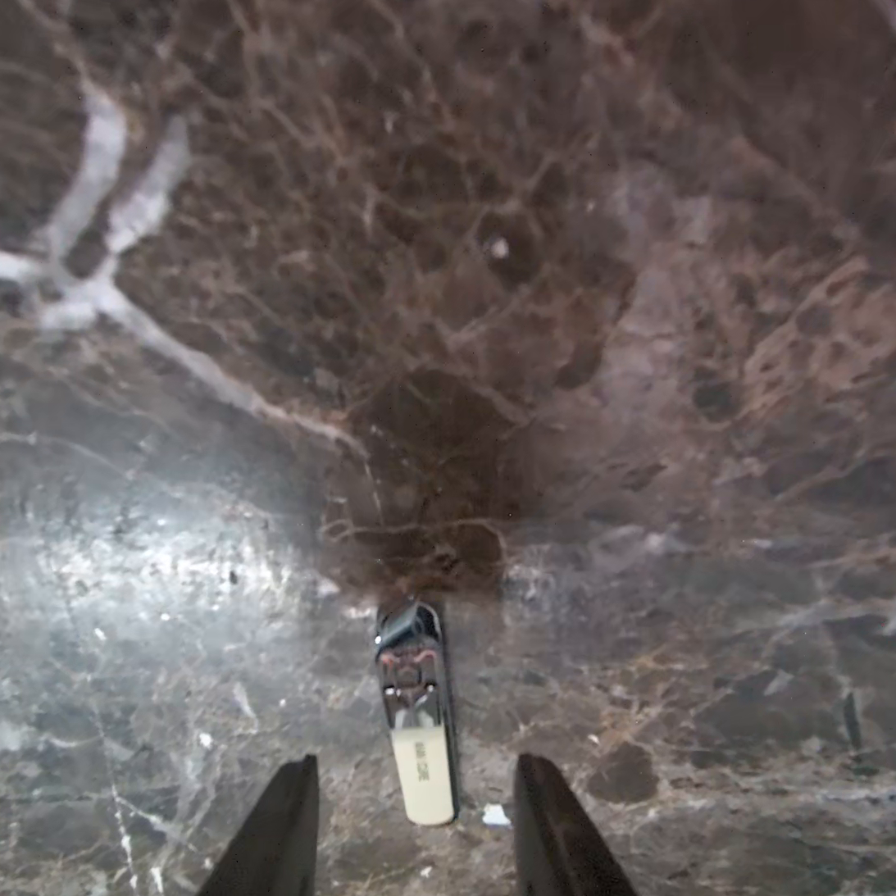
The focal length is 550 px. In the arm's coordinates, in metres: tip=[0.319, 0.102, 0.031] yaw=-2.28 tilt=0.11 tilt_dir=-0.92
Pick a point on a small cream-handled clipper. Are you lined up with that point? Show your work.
Small cream-handled clipper: at (417, 722)
Where the gripper would land: (410, 744)
Gap right in the picture ≈ 0.000 m
Gap up in the picture ≈ 0.006 m
Picture right, in the arm's axes = (cos(yaw), sin(yaw)) = (cos(-2.28), sin(-2.28)) = (-0.651, -0.759)
Picture up, in the arm's axes = (-sin(yaw), cos(yaw)) = (0.759, -0.651)
Move = gap right · picture right + gap up · picture up = 0.000 · (-0.651, -0.759) + 0.006 · (0.759, -0.651) = (0.005, -0.004) m
New position = tip + move = (0.319, 0.102) + (0.005, -0.004) = (0.324, 0.098) m
Length of the move = √(0.005² + (-0.004)²) = 0.006 m
Lined up (within 0.02 m)? 0.006 < 0.02, so yes
